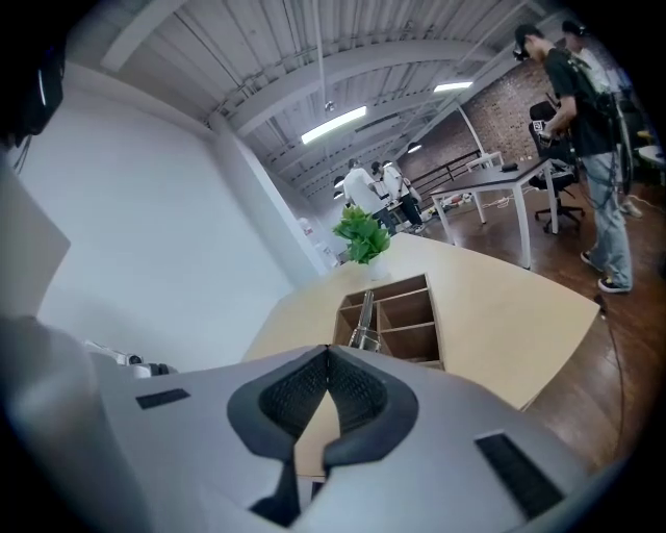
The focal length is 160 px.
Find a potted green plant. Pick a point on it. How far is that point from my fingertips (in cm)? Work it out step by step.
Where the fingertips would meet: at (324, 341), depth: about 10.7 cm
Potted green plant: at (361, 235), depth: about 49.5 cm
Forward = object depth - fingertip depth = 49.5 - 10.7 = 38.8 cm
Right of the fingertips: about 9.6 cm
Down from the fingertips: about -15.3 cm
Total distance = sqrt(forward^2 + right^2 + down^2) = sqrt(38.8^2 + 9.6^2 + (-15.3)^2) = 42.8 cm
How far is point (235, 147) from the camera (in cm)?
103.9
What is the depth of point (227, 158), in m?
1.07
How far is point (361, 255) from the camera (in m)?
0.47
